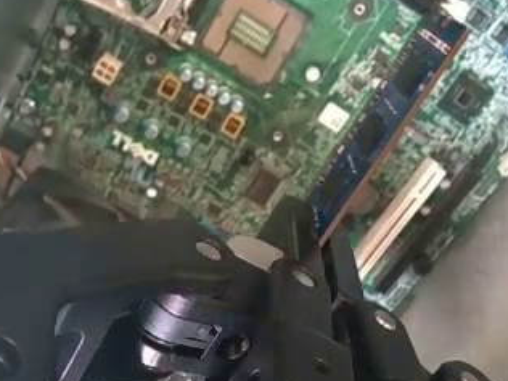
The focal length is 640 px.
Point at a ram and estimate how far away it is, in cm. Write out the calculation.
Pixel: (391, 114)
Edges: (316, 221), (451, 18)
Size in pixels = sqrt((451 - 316)^2 + (221 - 18)^2) = 244 px
Actual size ≈ 5.4 cm
Distance = focal length * actual size / size in pixels = 640 * 5.4 / 244 = 14.2 cm
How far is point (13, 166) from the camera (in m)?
0.306
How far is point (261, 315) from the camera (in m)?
0.113
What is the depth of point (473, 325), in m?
0.319
